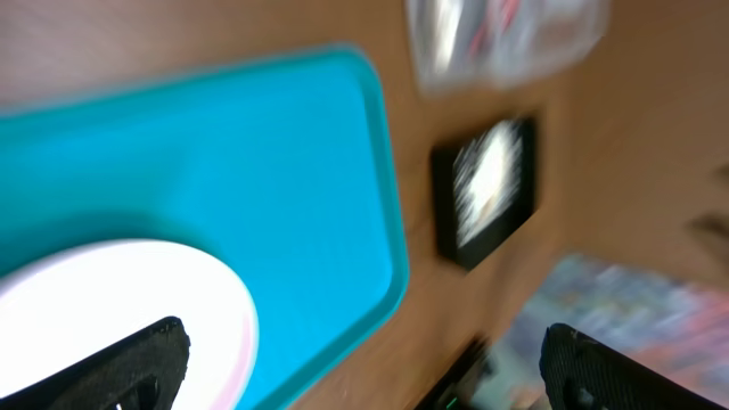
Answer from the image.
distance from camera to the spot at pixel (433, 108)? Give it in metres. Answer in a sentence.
It's roughly 0.470 m from the lens.
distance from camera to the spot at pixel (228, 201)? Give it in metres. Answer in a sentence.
It's roughly 0.293 m from the lens.
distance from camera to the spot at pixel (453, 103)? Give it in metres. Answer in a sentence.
It's roughly 0.499 m from the lens.
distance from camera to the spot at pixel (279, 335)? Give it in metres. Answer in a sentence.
It's roughly 0.352 m from the lens.
